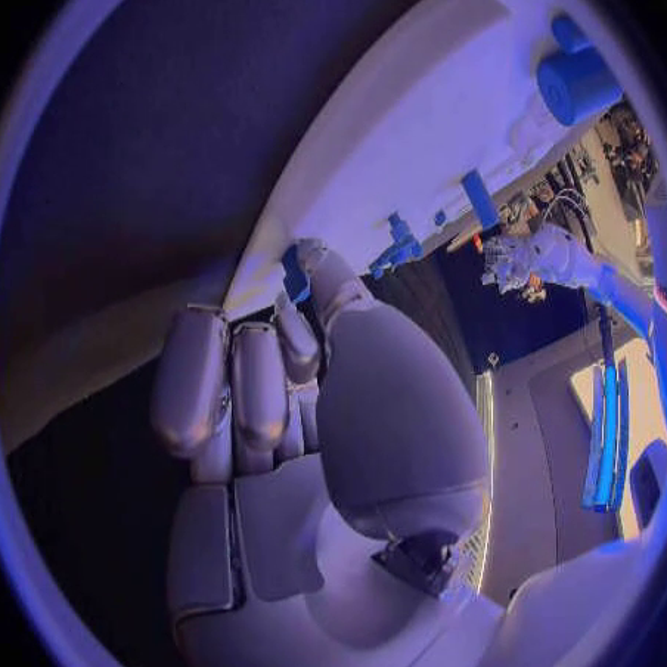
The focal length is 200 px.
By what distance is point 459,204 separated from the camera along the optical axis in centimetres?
19.9

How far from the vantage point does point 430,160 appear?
0.07 m

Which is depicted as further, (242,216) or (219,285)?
(219,285)

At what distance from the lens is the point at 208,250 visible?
3.20 inches

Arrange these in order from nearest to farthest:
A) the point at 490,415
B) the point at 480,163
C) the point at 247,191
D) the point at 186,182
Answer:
the point at 186,182
the point at 247,191
the point at 480,163
the point at 490,415

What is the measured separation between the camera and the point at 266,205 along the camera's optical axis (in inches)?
3.08

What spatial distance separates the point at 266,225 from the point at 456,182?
0.14 metres

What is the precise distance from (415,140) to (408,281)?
4.749 feet

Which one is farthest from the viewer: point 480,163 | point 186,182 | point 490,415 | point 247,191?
point 490,415

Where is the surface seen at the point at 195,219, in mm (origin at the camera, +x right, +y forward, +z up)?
(-53, 62, 36)

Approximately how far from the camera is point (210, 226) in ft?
0.23

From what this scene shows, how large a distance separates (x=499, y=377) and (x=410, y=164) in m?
3.06

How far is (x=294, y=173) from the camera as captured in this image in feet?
0.22

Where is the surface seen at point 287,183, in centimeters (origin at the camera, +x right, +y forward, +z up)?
(-1.8, 6.9, 4.7)

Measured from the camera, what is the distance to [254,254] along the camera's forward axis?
100 mm

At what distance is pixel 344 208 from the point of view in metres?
0.08

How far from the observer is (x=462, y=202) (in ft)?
0.66

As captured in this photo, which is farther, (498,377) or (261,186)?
(498,377)

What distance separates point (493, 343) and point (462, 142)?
9.964 ft

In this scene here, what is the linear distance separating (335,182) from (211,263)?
0.233 ft

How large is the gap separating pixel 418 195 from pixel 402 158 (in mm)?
54

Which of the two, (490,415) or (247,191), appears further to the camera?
(490,415)

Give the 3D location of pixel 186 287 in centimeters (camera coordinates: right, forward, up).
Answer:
(-8.2, 9.2, 2.1)
